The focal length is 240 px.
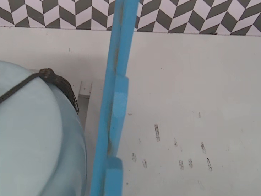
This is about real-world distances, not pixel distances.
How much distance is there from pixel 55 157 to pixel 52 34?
10.90 inches

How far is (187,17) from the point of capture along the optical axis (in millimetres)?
394

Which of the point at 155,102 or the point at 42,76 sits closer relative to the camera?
the point at 42,76

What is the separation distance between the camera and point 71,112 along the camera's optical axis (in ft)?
0.486

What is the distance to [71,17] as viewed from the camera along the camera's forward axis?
352 mm

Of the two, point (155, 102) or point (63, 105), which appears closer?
point (63, 105)

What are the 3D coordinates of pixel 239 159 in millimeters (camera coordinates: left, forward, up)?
(-117, 305, -65)

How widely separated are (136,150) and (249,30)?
27.2cm

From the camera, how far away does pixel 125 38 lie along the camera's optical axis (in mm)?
83

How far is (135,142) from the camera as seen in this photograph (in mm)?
286

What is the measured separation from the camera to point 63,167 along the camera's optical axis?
122 mm

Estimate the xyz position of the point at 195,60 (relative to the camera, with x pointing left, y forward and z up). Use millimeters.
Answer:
(-88, 382, 50)

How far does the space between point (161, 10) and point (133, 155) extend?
208 millimetres

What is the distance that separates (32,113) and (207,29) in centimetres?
35.1

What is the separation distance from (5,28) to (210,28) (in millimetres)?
320

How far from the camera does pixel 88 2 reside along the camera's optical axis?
337 millimetres

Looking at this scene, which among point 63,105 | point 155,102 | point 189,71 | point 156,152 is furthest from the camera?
point 189,71

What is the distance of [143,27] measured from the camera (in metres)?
0.394

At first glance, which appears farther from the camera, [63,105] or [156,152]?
[156,152]

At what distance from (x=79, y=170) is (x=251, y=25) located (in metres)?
0.379

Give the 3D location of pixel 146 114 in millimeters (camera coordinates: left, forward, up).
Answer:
(-17, 311, -19)

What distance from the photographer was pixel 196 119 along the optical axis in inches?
12.72

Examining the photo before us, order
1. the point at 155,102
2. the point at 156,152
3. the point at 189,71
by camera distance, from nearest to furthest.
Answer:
the point at 156,152 → the point at 155,102 → the point at 189,71
